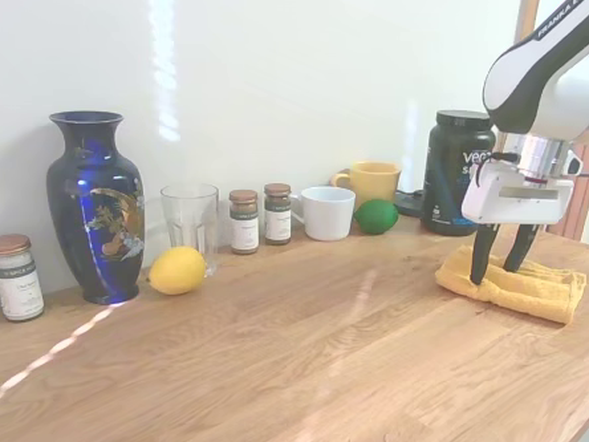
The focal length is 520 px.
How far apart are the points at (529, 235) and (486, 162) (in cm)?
16.9
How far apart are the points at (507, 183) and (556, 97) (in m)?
0.155
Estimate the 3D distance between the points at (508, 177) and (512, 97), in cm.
14.5
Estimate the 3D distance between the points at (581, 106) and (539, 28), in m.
0.099
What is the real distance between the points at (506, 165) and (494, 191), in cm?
4.5
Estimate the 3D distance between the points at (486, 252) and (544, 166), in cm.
14.1
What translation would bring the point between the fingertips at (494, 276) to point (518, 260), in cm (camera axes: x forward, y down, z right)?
-0.2, -2.5, 3.6
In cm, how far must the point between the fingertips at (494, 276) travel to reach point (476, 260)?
5.0
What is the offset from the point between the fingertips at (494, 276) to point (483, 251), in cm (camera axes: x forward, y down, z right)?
-4.3, -3.7, -2.9
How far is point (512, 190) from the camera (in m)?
0.717
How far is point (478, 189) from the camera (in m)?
0.695
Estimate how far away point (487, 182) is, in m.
0.685
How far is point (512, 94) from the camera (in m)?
0.571
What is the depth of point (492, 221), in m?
0.719
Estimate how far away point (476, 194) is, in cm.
69.6
